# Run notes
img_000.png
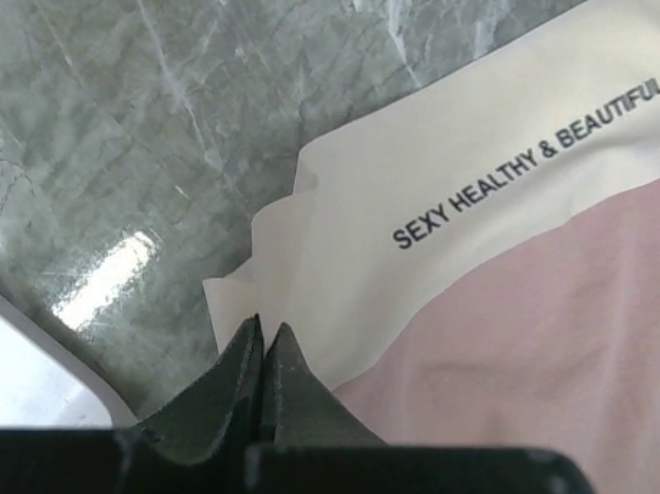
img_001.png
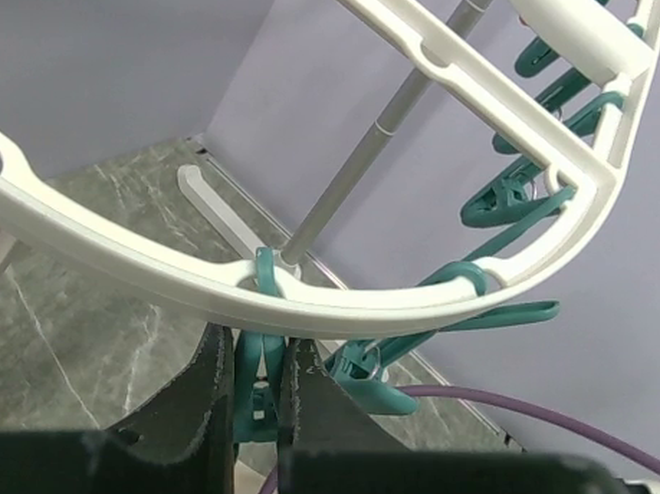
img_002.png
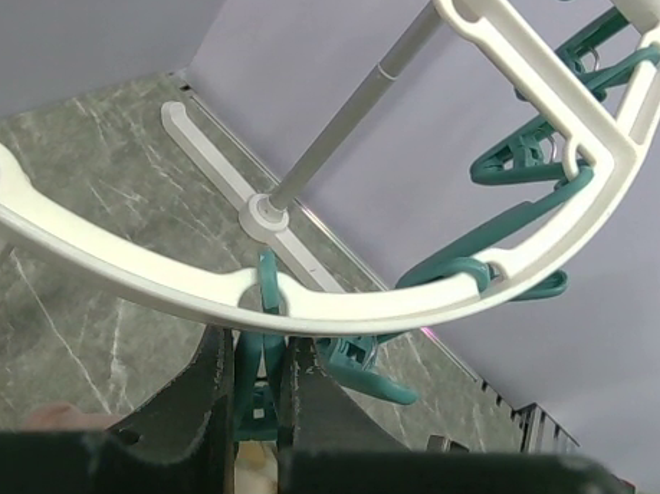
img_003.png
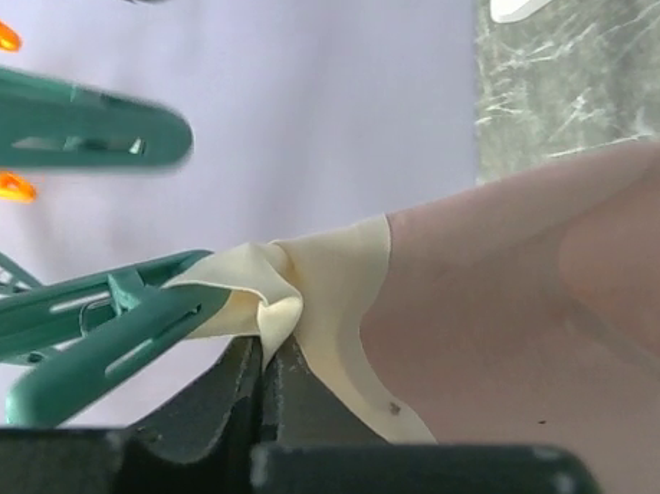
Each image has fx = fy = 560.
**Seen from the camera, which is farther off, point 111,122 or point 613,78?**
point 613,78

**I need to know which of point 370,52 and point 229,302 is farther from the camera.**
point 370,52

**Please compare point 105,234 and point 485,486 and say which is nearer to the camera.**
point 485,486

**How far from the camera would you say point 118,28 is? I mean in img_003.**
50.9 cm

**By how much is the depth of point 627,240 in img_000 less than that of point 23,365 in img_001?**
24.3 cm

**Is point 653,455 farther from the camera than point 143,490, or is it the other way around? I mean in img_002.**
point 653,455

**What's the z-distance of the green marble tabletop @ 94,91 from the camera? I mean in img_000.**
17.9 cm

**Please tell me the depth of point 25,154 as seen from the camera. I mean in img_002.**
54.3 cm

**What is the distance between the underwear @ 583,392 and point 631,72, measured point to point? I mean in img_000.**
12.1 cm

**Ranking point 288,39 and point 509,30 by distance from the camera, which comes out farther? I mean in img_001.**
point 288,39

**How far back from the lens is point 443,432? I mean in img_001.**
70.6 cm

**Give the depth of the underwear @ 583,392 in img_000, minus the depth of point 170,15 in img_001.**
-38.3 cm

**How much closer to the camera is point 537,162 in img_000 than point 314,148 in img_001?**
58.9 cm

